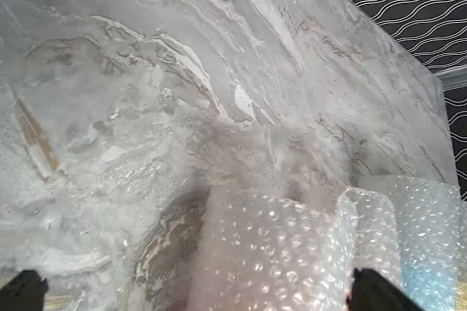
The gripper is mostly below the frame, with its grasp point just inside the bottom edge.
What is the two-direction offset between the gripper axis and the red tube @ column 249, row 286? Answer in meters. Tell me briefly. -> Move 0.028 m to the right and 0.083 m down.
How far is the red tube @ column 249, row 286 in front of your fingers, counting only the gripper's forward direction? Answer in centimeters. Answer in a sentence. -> The along-axis distance from the fingertips to the red tube @ column 249, row 286 works out to 6.3 cm.
